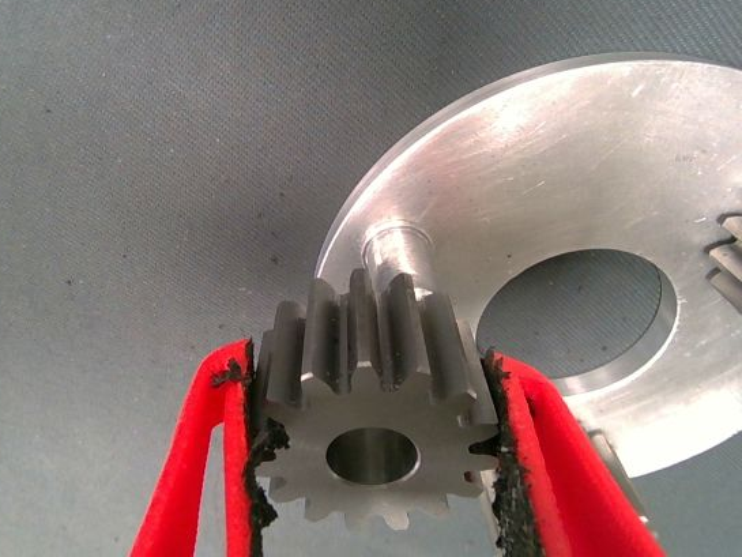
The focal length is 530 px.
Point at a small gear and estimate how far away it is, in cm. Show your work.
Pixel: (375, 386)
Endpoints: (255, 399), (490, 399)
Size in the image = 490 - 255 = 235 px
Real size ≈ 3.6 cm
Distance from the camera = focal length · real size / size in the image = 530 · 3.6 / 235 = 8.1 cm
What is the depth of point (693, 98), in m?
0.110
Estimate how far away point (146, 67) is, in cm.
11.8
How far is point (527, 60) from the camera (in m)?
0.115
